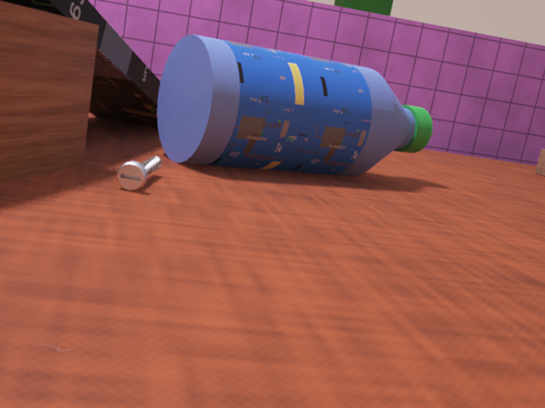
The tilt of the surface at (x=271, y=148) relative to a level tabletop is 58 deg.
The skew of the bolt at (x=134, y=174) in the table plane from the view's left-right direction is 88 deg.
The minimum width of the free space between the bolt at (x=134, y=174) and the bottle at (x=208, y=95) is 2.9 cm.
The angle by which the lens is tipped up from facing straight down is 79 deg.
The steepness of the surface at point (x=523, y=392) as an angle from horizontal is 0 deg.
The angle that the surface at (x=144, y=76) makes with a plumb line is 0 deg.
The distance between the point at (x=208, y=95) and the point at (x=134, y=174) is 7.6 cm.
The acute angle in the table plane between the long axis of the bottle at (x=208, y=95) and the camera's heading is 55 deg.
